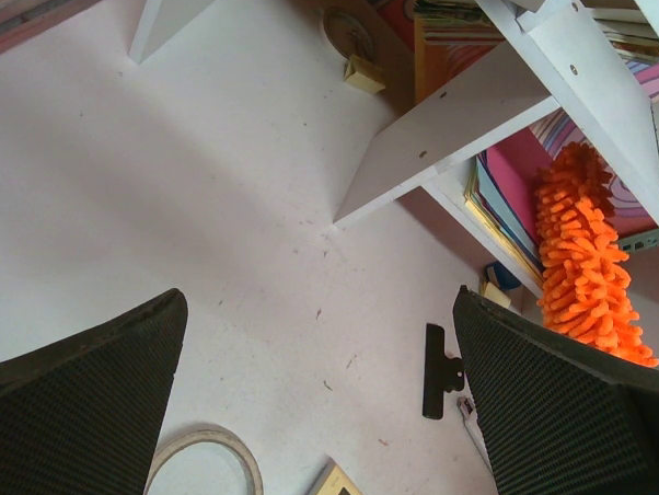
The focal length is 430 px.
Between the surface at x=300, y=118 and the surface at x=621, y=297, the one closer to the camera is the surface at x=621, y=297.
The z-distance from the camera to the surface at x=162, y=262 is 13.1 in.
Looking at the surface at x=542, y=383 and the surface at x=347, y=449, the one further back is the surface at x=347, y=449.
